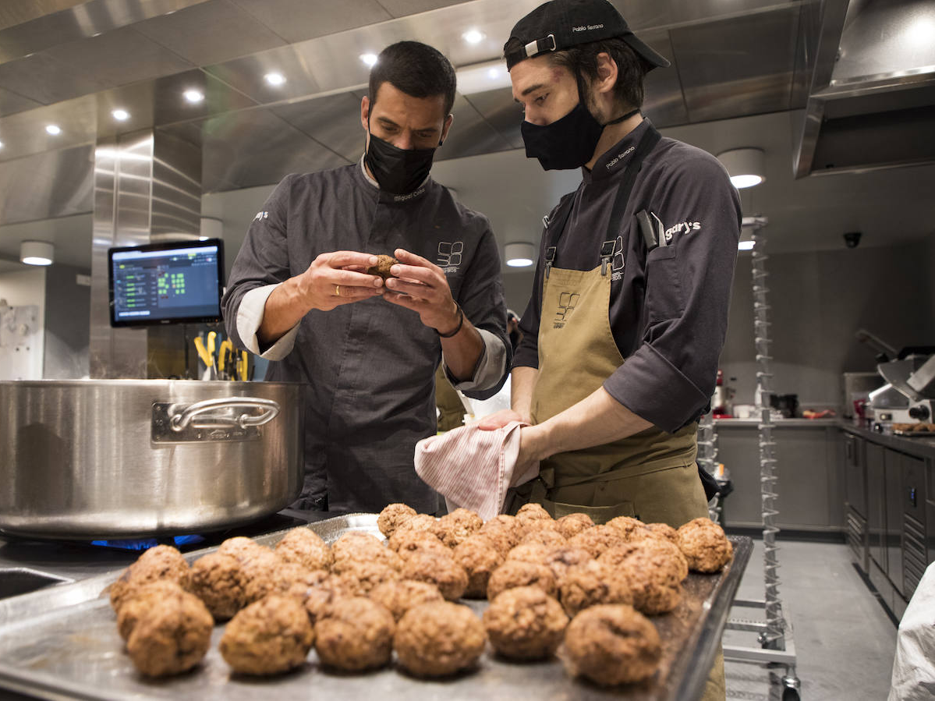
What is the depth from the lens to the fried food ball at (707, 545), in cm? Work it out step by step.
Opposite edges: (705, 517), (705, 573)
Real size across the line of sight ≈ 6.9 cm
Size in the image = 573 - 517 = 56 px
Focal length ≈ 690 px
Distance = focal length · real size / size in the image = 690 · 6.9 / 56 = 85.0 cm
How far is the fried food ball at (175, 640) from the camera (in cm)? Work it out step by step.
Opposite edges: (129, 634), (211, 634)
Real size across the line of sight ≈ 6.3 cm
Size in the image = 211 - 129 = 82 px
Distance = focal length · real size / size in the image = 690 · 6.3 / 82 = 53.0 cm
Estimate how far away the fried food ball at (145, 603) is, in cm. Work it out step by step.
Opposite edges: (118, 632), (179, 585)
Real size across the line of sight ≈ 6.6 cm
Size in the image = √((179 - 118)² + (632 - 585)²) = 77 px
Distance = focal length · real size / size in the image = 690 · 6.6 / 77 = 59.1 cm
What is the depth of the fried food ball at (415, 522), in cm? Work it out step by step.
Opposite edges: (396, 525), (436, 520)
Real size across the line of sight ≈ 5.6 cm
Size in the image = √((436 - 396)² + (525 - 520)²) = 40 px
Distance = focal length · real size / size in the image = 690 · 5.6 / 40 = 96.6 cm
